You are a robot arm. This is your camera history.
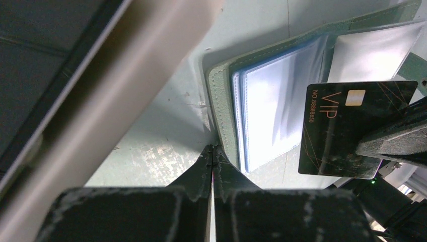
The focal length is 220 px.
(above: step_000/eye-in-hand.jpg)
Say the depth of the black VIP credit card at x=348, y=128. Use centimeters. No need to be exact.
roughly 14 cm
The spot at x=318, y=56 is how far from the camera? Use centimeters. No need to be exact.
roughly 14 cm
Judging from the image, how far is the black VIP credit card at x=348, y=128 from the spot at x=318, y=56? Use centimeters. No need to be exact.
roughly 5 cm
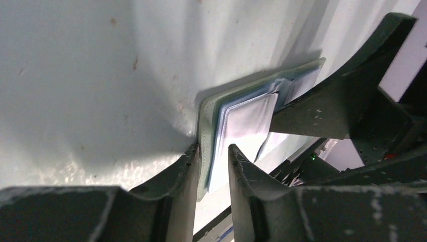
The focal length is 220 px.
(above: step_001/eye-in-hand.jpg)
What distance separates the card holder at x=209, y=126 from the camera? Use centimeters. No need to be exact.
roughly 14 cm
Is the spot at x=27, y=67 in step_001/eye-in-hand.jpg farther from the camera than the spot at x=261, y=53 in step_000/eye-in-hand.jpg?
no
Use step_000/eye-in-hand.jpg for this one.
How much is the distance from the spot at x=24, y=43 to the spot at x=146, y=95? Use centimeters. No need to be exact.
roughly 5 cm
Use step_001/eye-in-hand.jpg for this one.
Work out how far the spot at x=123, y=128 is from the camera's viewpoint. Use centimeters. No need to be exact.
roughly 10 cm
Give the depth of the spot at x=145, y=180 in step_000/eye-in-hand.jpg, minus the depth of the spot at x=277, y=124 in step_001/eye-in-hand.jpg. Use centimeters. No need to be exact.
-5 cm
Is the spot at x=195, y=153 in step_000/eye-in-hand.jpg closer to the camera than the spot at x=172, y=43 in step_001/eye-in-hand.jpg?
no
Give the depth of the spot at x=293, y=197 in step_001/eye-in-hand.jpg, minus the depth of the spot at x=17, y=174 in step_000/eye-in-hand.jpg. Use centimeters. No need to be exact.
-6 cm
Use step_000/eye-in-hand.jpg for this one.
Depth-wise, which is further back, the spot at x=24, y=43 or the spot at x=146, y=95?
the spot at x=146, y=95
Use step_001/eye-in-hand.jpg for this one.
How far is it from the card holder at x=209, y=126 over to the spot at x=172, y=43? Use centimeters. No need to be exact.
roughly 6 cm
